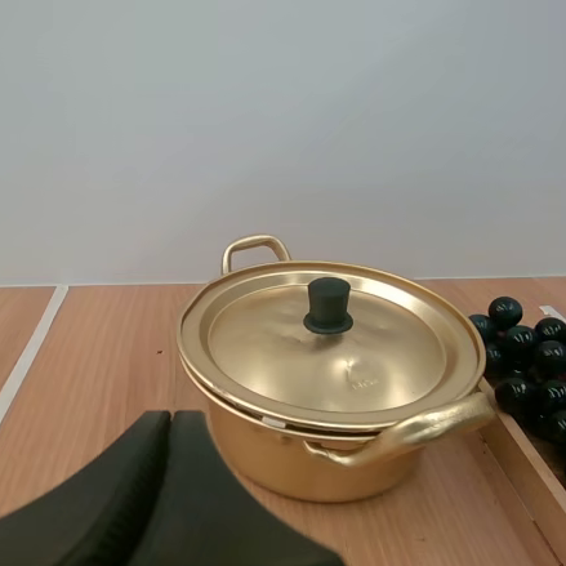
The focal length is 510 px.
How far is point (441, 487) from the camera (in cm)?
28.0
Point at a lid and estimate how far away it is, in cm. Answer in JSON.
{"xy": [334, 347], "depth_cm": 26.9}
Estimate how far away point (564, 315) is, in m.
0.436
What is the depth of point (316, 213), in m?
0.464
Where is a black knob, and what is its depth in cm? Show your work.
Position in the image: (328, 316)
Edges: (328, 277), (328, 333)
Span in the image = 333 - 277 = 56 px
Actual span: about 3.1 cm
Distance from the camera = focal length * actual span / span in the image = 510 * 3.1 / 56 = 28.2 cm
